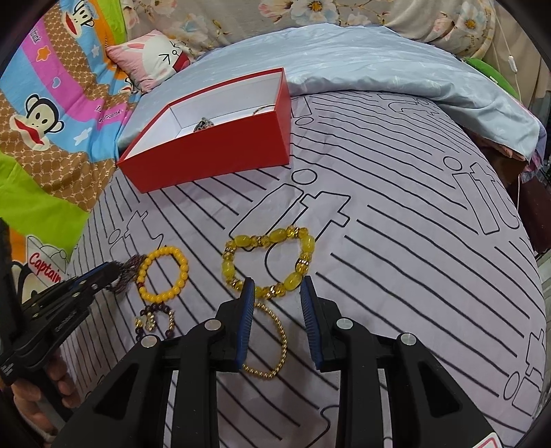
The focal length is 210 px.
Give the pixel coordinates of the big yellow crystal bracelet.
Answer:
[269,262]

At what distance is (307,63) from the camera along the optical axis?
35.1cm

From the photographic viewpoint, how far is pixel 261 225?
189 mm

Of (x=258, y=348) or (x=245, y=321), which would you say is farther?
(x=258, y=348)

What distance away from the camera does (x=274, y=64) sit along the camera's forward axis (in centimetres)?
38.5

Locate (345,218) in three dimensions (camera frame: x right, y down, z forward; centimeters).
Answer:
(5.8, -1.1, 17.3)

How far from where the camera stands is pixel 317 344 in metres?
0.071

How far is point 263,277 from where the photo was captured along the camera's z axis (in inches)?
6.45

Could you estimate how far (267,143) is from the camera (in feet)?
0.663

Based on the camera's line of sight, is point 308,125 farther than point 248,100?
No

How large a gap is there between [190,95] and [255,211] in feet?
0.938

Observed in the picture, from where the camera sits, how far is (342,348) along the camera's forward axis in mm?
68

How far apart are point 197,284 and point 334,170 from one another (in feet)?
0.559

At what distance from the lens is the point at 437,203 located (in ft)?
0.508

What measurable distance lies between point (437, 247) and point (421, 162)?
0.103 meters

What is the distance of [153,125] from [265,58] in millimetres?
393

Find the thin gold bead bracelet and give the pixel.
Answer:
[279,345]

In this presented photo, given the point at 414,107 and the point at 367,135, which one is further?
the point at 414,107

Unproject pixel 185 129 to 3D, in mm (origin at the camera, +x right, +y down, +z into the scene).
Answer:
(-181, -204, 360)
